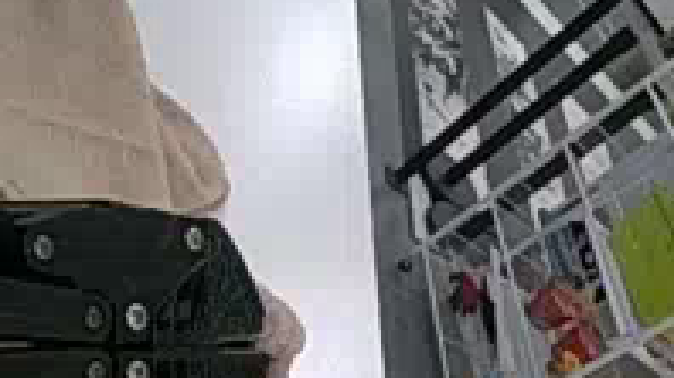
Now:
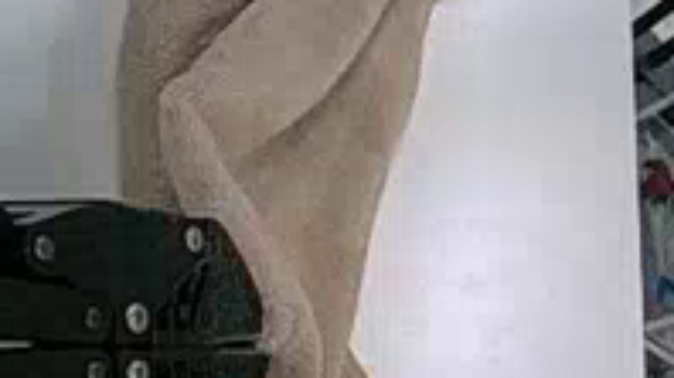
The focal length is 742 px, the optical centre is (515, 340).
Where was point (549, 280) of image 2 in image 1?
out of view
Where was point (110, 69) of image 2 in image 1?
out of view
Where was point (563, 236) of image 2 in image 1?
out of view
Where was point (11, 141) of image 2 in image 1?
out of view
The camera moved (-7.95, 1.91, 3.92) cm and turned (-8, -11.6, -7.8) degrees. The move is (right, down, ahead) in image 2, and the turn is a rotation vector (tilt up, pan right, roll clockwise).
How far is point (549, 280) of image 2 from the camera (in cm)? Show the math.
In image 1: out of view, so can't triangulate
Estimated depth ~ 48.4 cm
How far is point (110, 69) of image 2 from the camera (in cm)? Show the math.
In image 1: out of view, so can't triangulate
Estimated depth ~ 30.3 cm
